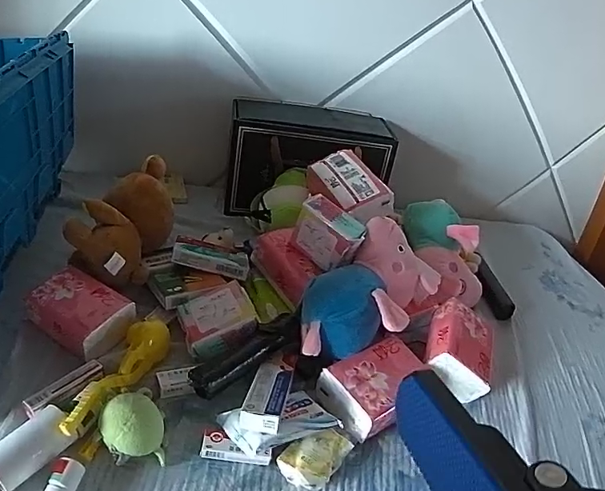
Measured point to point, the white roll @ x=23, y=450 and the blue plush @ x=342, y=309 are 36.0 centimeters apart.
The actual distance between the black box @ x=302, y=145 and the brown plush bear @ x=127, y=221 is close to 31.1 centimeters.
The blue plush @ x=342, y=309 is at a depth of 54.4 centimeters.
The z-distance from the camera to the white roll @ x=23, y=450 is 37.4 centimeters.
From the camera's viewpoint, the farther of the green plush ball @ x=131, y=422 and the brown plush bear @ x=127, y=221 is the brown plush bear.
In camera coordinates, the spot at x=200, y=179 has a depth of 93.3 centimeters.
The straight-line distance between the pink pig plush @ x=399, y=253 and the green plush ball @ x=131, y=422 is 36.6 centimeters.
